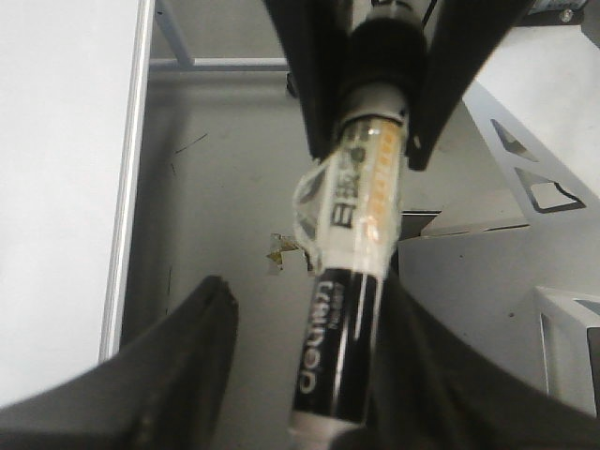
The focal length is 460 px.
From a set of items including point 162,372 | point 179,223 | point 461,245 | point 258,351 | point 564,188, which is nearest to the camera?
point 162,372

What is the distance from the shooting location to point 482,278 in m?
0.599

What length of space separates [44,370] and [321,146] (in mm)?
320

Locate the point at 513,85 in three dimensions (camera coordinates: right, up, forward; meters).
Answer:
(0.173, 0.096, 0.378)

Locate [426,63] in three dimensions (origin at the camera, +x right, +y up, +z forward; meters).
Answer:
(0.028, 0.031, 0.102)

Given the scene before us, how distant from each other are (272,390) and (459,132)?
753 millimetres

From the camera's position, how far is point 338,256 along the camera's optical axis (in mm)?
100

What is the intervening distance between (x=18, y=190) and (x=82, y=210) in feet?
0.173

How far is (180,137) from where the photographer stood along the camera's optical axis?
3.751 ft

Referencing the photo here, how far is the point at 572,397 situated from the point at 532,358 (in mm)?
68

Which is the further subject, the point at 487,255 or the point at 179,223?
the point at 179,223

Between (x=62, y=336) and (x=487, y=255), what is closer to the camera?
(x=62, y=336)

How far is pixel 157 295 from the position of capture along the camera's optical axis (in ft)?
3.441

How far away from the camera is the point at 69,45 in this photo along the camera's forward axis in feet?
1.265

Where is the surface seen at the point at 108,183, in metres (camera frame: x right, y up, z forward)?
(-0.168, 0.018, 0.403)

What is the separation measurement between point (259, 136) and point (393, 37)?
1.051m

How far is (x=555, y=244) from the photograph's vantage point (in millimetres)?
479

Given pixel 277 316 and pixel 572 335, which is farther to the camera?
pixel 277 316

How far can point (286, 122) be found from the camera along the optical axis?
115.0 centimetres

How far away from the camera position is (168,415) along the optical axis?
70mm

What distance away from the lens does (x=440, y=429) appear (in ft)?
0.230

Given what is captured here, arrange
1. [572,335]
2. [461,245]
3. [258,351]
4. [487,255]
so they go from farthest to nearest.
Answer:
[258,351]
[461,245]
[487,255]
[572,335]

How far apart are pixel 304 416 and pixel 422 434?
0.077 feet
